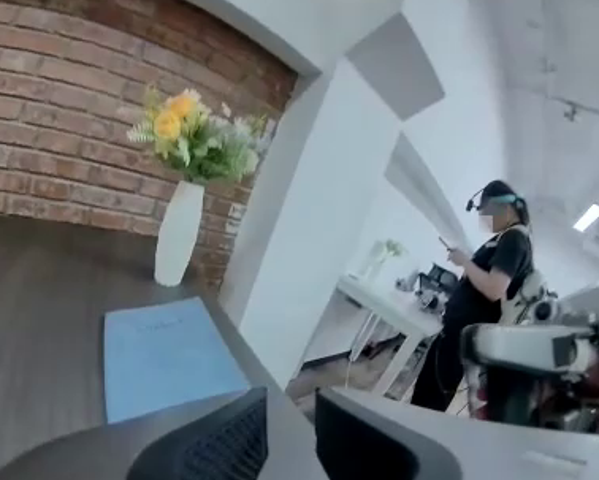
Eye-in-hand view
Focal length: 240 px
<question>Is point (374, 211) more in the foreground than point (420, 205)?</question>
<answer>yep</answer>
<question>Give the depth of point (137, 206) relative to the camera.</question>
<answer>around 61.6cm</answer>
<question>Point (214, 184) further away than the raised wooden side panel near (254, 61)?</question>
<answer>no raised wooden side panel in this image</answer>
